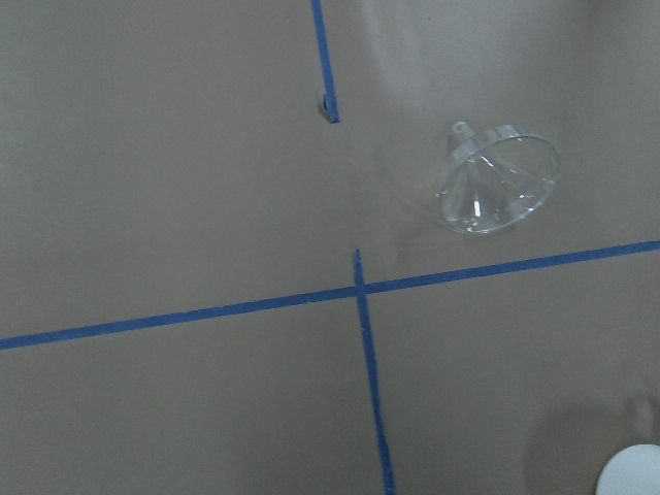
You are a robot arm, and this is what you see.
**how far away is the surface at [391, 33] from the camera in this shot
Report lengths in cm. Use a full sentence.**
From the lens, the surface at [391, 33] is about 51.1 cm away.

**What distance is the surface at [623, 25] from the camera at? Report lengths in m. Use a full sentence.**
The distance from the camera to the surface at [623, 25] is 0.523 m.

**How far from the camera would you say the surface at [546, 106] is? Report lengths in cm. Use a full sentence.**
The distance between the lens and the surface at [546, 106] is 50.1 cm.

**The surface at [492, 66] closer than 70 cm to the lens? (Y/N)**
Y

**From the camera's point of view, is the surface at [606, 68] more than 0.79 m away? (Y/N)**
N

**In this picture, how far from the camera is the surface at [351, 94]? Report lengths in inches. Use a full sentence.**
Measured from the camera, the surface at [351, 94] is 19.5 in away.

